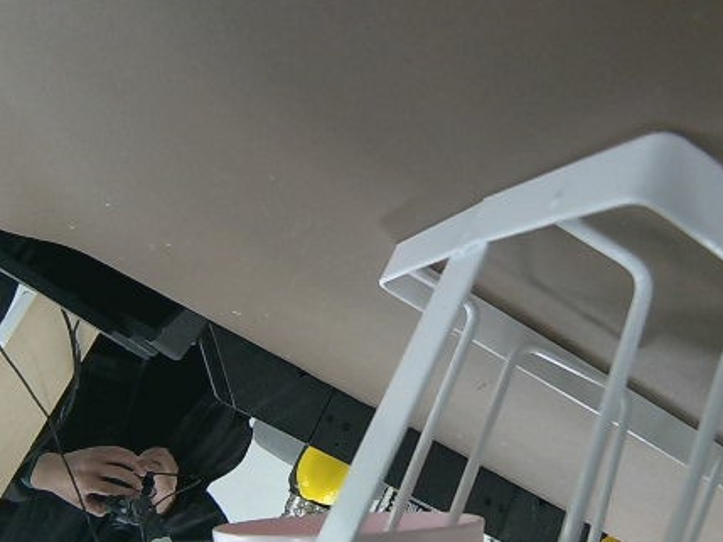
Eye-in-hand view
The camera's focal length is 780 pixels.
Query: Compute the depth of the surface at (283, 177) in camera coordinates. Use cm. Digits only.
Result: 24.2
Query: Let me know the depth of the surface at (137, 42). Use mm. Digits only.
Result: 204
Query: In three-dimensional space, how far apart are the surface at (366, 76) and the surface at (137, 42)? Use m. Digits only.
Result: 0.071
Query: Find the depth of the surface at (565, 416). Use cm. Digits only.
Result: 35.3
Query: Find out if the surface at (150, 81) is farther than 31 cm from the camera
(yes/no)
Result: No.
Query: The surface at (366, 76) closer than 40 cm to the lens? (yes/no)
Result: Yes.
